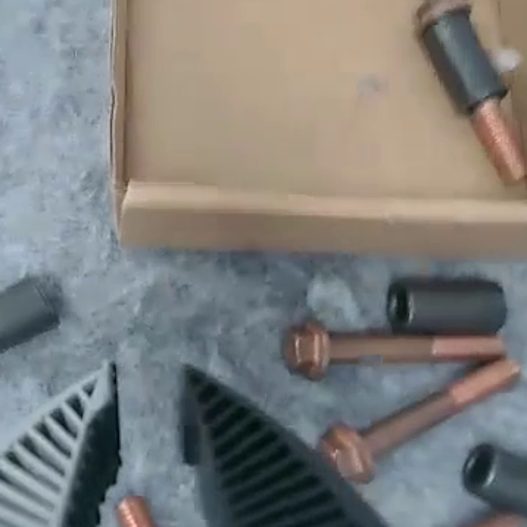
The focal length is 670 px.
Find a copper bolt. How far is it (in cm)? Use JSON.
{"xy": [137, 521], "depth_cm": 16.9}
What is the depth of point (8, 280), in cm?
17.8
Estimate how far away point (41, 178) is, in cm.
18.3
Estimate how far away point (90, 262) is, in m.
0.182
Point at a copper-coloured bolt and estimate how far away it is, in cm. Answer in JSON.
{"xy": [309, 348], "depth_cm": 17.8}
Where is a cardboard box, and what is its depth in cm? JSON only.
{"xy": [287, 122], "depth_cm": 19.5}
